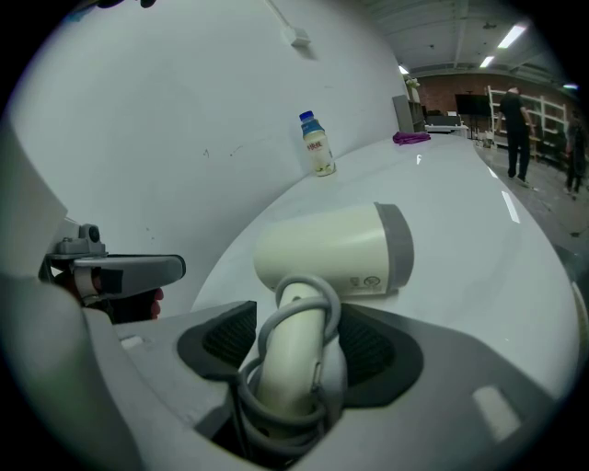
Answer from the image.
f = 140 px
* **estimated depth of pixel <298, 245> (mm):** 96
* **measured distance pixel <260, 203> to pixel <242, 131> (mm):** 229
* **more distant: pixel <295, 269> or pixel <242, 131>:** pixel <242, 131>
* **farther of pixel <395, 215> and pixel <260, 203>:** pixel <260, 203>
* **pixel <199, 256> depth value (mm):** 356
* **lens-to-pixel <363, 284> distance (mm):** 86
